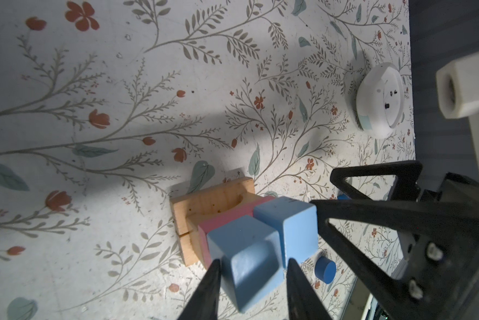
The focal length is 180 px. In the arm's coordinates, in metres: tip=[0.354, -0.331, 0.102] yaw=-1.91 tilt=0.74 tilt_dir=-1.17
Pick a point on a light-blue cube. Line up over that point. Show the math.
Light-blue cube: pixel (290, 215)
Spot straight below the gripper: (252, 271)
Error right in the picture ~ 0.025 m
Error up in the picture ~ 0.024 m
Picture right, in the arm's axes = (cos(yaw), sin(yaw)) = (cos(-1.91), sin(-1.91)) = (-0.333, -0.943)
Picture up, in the arm's axes = (-sin(yaw), cos(yaw)) = (0.943, -0.333)
Move = error right * picture right + error up * picture up = 0.025 * (-0.333, -0.943) + 0.024 * (0.943, -0.333) = (0.014, -0.032) m
Goal = tip + move = (0.354, -0.331) + (0.014, -0.032) = (0.368, -0.363) m
Length of the move = sqrt(0.014**2 + (-0.032)**2) = 0.035 m
Lined up to begin with (within 0.02 m)? 0.035 >= 0.02, so no
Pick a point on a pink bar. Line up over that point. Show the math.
Pink bar: pixel (219, 220)
Spot straight below the gripper: (252, 271)
Error right in the picture ~ -0.004 m
Error up in the picture ~ 0.018 m
Picture right, in the arm's axes = (cos(yaw), sin(yaw)) = (cos(-1.91), sin(-1.91)) = (-0.333, -0.943)
Picture up, in the arm's axes = (-sin(yaw), cos(yaw)) = (0.943, -0.333)
Move = error right * picture right + error up * picture up = -0.004 * (-0.333, -0.943) + 0.018 * (0.943, -0.333) = (0.018, -0.002) m
Goal = tip + move = (0.354, -0.331) + (0.018, -0.002) = (0.372, -0.333) m
Length of the move = sqrt(0.018**2 + (-0.002)**2) = 0.018 m
Lined up to begin with (within 0.02 m)? 0.018 < 0.02, so yes
